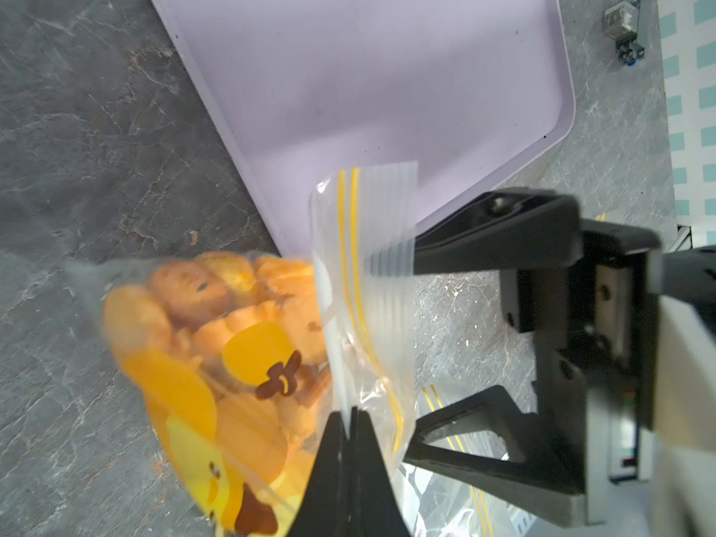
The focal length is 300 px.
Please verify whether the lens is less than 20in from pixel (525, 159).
yes

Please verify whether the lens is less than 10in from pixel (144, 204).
yes

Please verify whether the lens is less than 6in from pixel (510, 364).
no

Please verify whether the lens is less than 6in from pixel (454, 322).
no

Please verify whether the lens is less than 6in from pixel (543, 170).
no

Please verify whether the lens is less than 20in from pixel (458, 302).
yes

